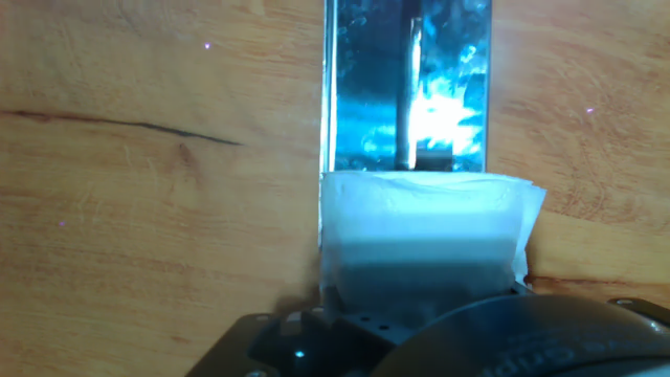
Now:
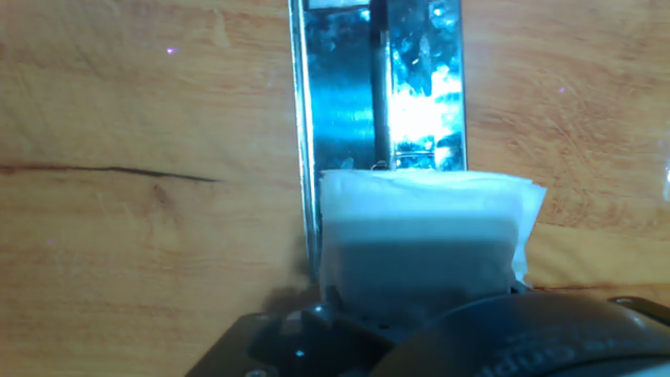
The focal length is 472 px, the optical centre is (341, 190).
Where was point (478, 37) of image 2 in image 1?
[508, 24]
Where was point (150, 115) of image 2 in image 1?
[182, 76]
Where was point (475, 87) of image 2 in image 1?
[501, 73]
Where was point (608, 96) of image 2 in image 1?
[633, 92]
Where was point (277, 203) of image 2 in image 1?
[297, 171]
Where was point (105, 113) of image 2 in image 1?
[140, 70]
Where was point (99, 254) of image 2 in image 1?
[121, 206]
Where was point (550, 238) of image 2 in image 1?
[565, 228]
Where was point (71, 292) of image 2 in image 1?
[90, 241]
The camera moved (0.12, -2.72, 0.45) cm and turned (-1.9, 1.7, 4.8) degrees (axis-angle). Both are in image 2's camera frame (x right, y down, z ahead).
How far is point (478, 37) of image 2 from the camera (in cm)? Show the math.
In image 1: (508, 24)
Lens distortion: small
With the camera's turn undone = (508, 24) rotated by (1.9, -1.7, -4.8) degrees = (479, -5)
Parallax in y = -5 - 37 = -42 px
Pixels from centre = -5 - 190 = -195 px
Depth = (focal length * move down - pixels from centre * move ahead) / parallax = (472 * (-2.72) - (-195) * 0.45) / (-42) = (-1283.84 - (-87.75)) / (-42) = -1196.09 / (-42) = 28.5 cm
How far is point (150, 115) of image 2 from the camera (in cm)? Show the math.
In image 1: (182, 76)
Lens distortion: small
With the camera's turn undone = (182, 76) rotated by (1.9, -1.7, -4.8) degrees = (155, 73)
Parallax in y = 73 - 115 = -42 px
Pixels from centre = 73 - 190 = -117 px
Depth = (focal length * move down - pixels from centre * move ahead) / parallax = (472 * (-2.72) - (-117) * 0.45) / (-42) = (-1283.84 - (-52.65)) / (-42) = -1231.19 / (-42) = 29.3 cm
